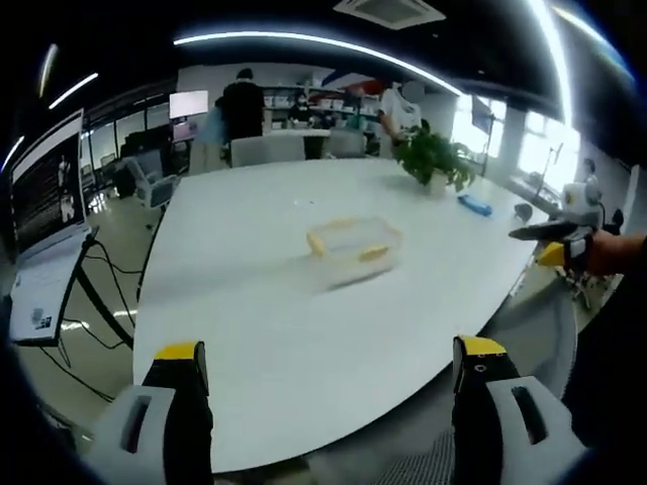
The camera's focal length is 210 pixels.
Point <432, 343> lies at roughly 29.3 centimetres from the camera.
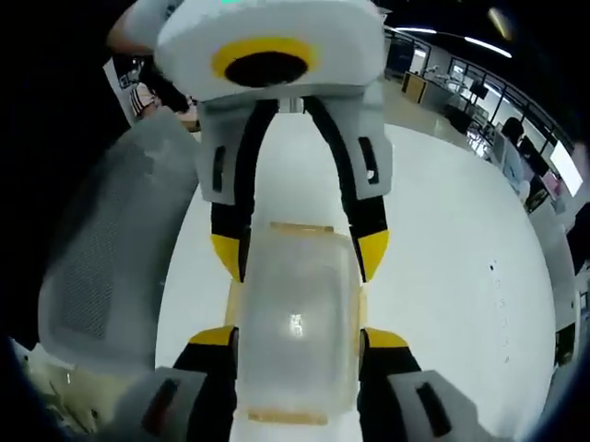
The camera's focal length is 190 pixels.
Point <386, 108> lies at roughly 251.1 centimetres from the camera.
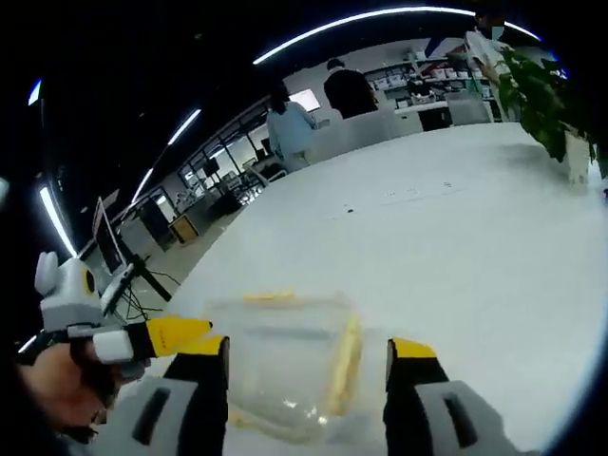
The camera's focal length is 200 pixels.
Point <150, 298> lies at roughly 246.1 centimetres from the camera.
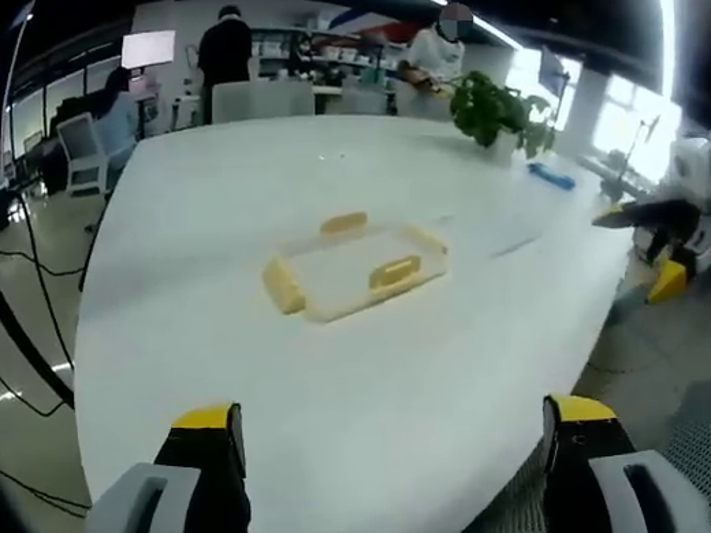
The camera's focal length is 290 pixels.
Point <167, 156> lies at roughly 60.1 centimetres from the camera.
